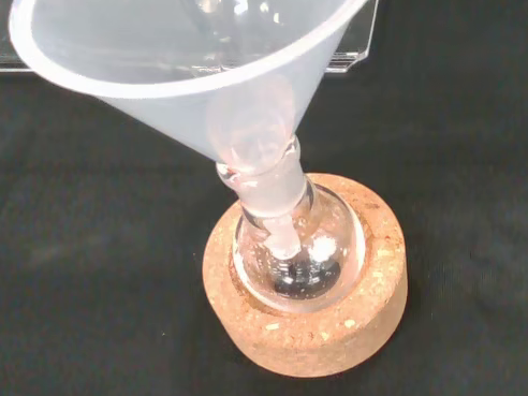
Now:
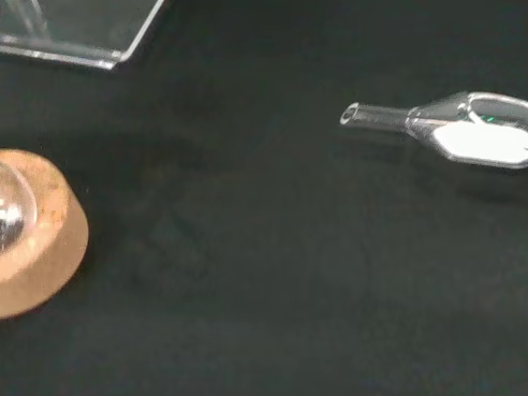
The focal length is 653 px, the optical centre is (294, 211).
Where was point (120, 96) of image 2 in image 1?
[368, 102]
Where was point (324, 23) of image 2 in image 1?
out of view
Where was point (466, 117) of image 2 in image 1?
out of view
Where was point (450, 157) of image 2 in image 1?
out of view
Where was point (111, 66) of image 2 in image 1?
[345, 68]
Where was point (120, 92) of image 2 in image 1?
[367, 99]
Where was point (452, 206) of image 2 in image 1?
out of view
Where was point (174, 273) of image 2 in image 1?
out of view
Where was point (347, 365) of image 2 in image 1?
out of view
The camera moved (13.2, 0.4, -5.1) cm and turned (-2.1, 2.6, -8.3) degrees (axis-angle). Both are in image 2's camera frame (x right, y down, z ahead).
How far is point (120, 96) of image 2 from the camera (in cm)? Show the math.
In image 1: (368, 102)
Lens distortion: small
Without the rotation = (368, 102) rotated by (2.1, -2.6, 8.3) degrees = (355, 88)
Parallax in x = 355 - 120 = 235 px
Pixels from centre = 355 - 294 = 61 px
Depth = (focal length · move right - pixels from centre · move ahead) / parallax = (653 · 13.2 - 61 · (-5.1)) / 235 = (8619.6 - (-311.1)) / 235 = 8930.7 / 235 = 38.0 cm
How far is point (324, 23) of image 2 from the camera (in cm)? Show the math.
In image 1: out of view, so can't triangulate
Depth by eye ≈ 41.0 cm
